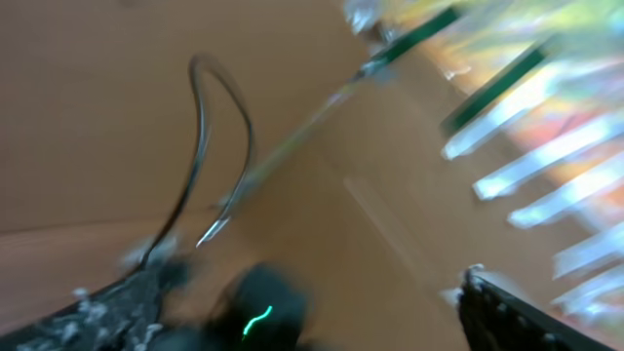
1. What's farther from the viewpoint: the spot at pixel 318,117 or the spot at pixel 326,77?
the spot at pixel 318,117
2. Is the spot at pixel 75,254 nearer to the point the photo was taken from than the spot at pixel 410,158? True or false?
true
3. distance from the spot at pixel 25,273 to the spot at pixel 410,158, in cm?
about 92.8 cm
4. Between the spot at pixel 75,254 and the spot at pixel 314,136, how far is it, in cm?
about 71.3 cm
